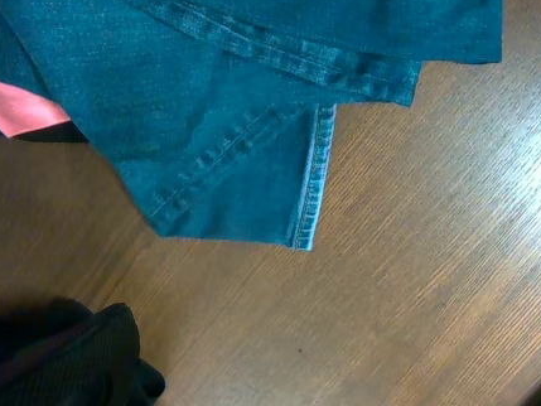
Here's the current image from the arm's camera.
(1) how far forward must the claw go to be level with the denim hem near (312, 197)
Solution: Roughly 18.3cm.
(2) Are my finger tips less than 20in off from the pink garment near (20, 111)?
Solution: yep
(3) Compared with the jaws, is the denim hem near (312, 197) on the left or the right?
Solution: From what I can see, left.
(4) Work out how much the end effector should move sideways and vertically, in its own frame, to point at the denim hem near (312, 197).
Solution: It's 1.5cm left and 6.0cm down.
